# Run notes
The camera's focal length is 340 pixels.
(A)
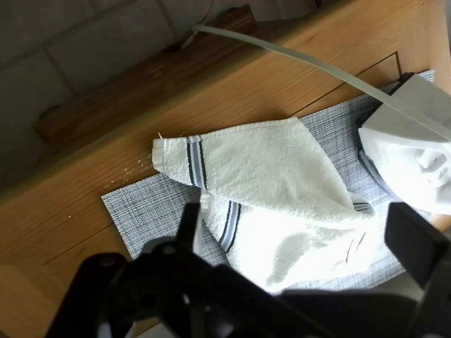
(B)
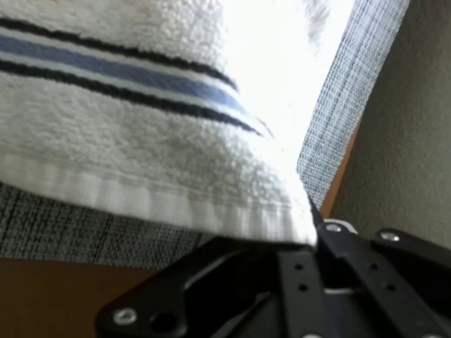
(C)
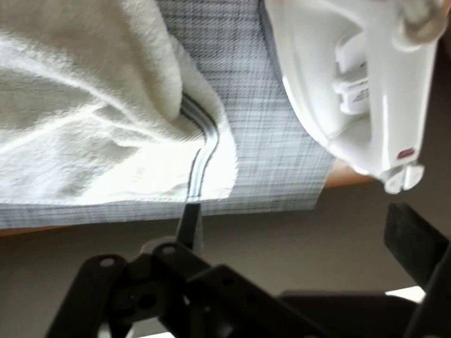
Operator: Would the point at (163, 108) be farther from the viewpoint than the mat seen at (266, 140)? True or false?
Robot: False.
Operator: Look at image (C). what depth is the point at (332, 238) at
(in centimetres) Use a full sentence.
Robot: From the lens, the point at (332, 238) is about 46.5 cm away.
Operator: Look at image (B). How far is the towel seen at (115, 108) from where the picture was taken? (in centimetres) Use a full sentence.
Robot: Along the camera's viewing axis, the towel seen at (115, 108) is 12.9 cm out.
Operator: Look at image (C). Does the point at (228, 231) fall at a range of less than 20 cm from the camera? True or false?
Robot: False.
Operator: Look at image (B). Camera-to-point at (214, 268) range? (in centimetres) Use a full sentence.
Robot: From the look of it, the point at (214, 268) is 10.4 cm from the camera.
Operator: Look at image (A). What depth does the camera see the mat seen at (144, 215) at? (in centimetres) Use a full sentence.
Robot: Seen from the camera, the mat seen at (144, 215) lies at a depth of 39.2 cm.
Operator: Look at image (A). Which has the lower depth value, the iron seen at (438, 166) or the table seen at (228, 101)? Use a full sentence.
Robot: From the camera's viewpoint, the closer of the iron seen at (438, 166) and the table seen at (228, 101) is the table.
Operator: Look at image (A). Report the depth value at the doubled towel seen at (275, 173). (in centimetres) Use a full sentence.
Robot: The estimated depth of the doubled towel seen at (275, 173) from the camera is 39.4 cm.
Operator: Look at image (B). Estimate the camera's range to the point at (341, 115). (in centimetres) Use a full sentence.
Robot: The camera is separated from the point at (341, 115) by 23.1 cm.
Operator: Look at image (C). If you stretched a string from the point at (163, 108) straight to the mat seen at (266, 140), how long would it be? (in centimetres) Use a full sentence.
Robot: The point at (163, 108) and the mat seen at (266, 140) are 13.8 cm apart.
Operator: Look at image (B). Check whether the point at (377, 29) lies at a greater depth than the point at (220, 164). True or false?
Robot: True.
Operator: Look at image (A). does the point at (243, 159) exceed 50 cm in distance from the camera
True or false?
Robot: False.
